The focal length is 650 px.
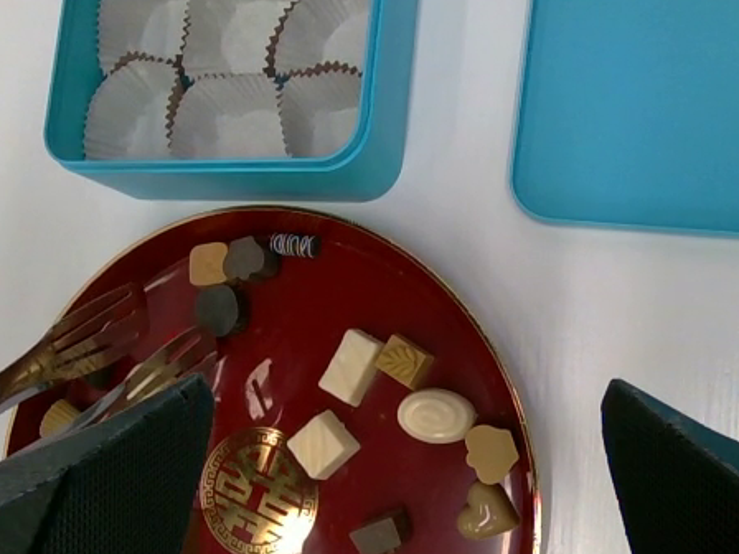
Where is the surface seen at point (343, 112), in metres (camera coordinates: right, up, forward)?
(-0.013, 0.088, 0.355)

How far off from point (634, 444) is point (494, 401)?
0.181 meters

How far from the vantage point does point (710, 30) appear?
30.8 centimetres

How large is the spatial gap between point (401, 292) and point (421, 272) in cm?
2.3

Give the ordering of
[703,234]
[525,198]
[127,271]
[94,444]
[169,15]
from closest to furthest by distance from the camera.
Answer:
1. [94,444]
2. [703,234]
3. [525,198]
4. [127,271]
5. [169,15]

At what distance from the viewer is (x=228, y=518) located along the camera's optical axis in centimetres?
34.4

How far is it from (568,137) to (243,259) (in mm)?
179

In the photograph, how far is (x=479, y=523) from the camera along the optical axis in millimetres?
290

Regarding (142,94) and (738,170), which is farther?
(142,94)

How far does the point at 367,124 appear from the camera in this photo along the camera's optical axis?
302 millimetres

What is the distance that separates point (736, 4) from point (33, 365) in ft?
1.304

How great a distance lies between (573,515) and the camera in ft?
0.950

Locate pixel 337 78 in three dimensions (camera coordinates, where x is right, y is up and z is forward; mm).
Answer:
(-16, 101, 338)

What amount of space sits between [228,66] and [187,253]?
0.110 m

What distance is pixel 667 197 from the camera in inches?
11.85

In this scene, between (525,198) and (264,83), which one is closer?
(525,198)

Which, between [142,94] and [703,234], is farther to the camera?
[142,94]

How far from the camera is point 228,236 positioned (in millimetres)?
363

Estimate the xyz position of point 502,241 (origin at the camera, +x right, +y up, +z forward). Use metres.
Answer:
(0.067, 0.018, 0.323)

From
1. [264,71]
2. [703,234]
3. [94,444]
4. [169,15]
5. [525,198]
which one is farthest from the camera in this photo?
[169,15]

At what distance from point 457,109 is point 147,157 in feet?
0.604

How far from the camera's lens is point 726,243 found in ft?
0.945

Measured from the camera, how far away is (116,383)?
379 mm
